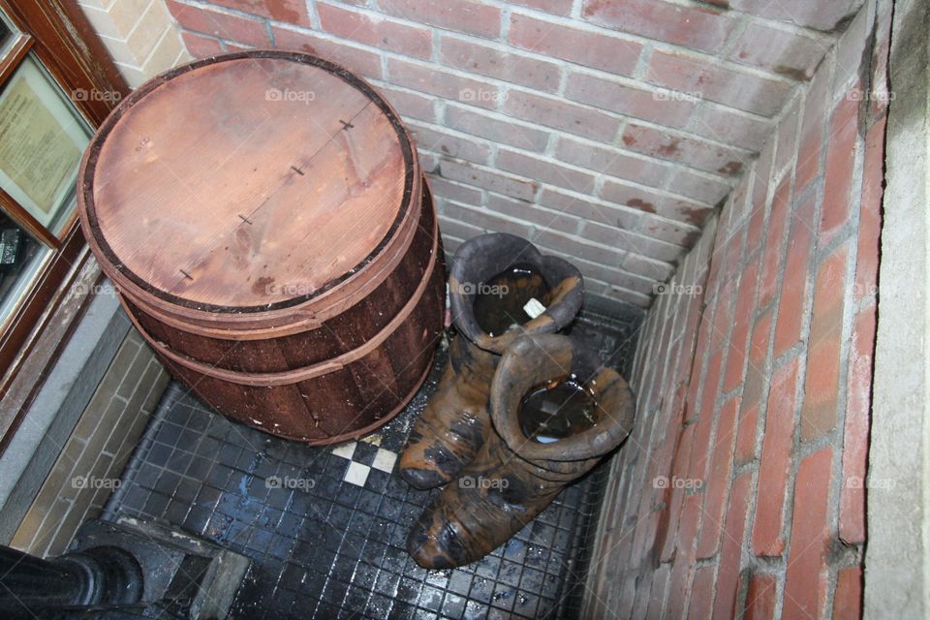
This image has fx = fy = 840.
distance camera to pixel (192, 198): 0.956 m
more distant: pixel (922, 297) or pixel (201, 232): Pixel (201, 232)
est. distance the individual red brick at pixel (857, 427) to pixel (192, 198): 0.724 m
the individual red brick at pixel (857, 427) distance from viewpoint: 0.638 m
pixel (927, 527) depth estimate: 0.555 m
